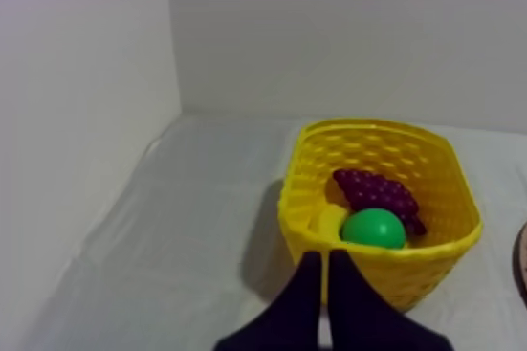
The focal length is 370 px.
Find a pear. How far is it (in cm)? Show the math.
Location: (373, 228)
Endpoints: (343, 223), (405, 231)
Apparent span = sqrt((405 - 343)^2 + (231 - 223)^2) = 63 px
True span ≈ 6.8 cm
Distance from the camera = focal length * true span / apparent span = 370 * 6.8 / 63 = 39.9 cm
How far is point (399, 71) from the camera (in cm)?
64.9
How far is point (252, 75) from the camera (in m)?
0.685
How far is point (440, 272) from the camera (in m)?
0.298
